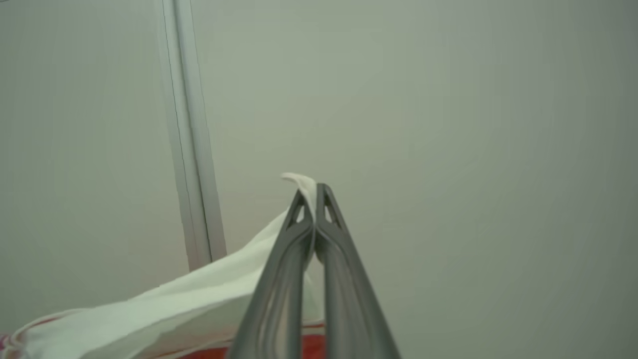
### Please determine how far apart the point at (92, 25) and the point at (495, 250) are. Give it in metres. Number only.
0.917

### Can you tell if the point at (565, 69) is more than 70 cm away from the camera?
No.

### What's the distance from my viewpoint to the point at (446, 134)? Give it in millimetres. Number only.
440

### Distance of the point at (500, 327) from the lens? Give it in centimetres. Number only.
42.4

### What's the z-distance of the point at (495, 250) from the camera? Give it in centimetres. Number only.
43.2

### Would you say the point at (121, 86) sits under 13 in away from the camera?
No.

